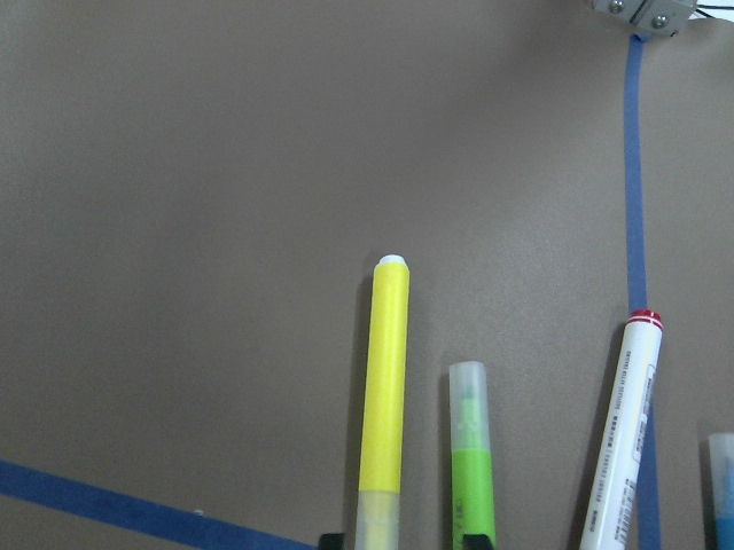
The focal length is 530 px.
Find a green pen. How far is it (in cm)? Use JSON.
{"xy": [473, 469], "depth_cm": 20.2}
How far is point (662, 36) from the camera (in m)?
0.374
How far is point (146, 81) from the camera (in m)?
0.271
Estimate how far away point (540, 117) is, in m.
0.312
